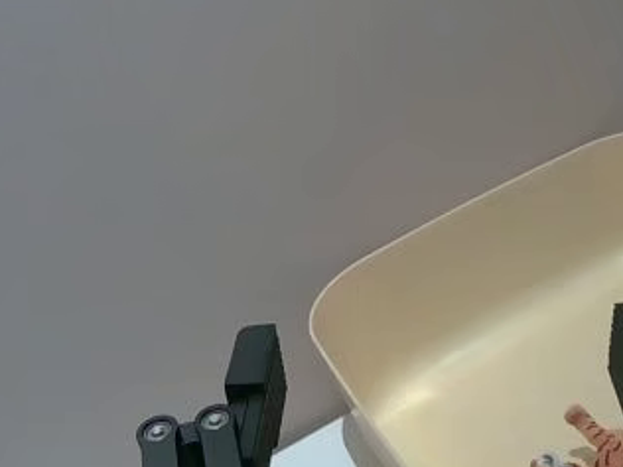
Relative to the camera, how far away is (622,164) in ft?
1.410

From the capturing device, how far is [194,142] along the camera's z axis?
35.7cm

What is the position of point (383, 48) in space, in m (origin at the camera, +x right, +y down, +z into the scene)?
(0.035, -0.091, 0.374)

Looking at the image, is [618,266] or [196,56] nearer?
[196,56]

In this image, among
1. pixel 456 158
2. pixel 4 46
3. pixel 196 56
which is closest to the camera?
pixel 4 46

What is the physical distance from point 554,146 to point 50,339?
278 millimetres

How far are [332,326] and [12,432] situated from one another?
0.150 meters

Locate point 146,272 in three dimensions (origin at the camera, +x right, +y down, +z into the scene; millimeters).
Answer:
(-74, 17, 369)

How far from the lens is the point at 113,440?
15.37 inches

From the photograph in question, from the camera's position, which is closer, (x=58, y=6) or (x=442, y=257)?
(x=58, y=6)

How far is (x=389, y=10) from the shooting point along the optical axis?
1.210ft

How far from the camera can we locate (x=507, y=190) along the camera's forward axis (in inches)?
16.41

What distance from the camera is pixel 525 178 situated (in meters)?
0.418

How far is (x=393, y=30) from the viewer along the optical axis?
14.66 inches

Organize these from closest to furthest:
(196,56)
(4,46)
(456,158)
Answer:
1. (4,46)
2. (196,56)
3. (456,158)

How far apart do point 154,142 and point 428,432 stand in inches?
7.36

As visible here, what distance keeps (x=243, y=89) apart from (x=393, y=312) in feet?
0.457

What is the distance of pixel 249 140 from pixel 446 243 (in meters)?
0.120

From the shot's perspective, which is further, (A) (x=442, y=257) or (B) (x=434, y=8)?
(A) (x=442, y=257)

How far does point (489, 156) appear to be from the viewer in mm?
416

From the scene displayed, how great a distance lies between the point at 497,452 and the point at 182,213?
181mm

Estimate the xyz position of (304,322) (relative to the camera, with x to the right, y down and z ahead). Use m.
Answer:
(-0.003, 0.045, 0.409)

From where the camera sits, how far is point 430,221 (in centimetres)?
41.2
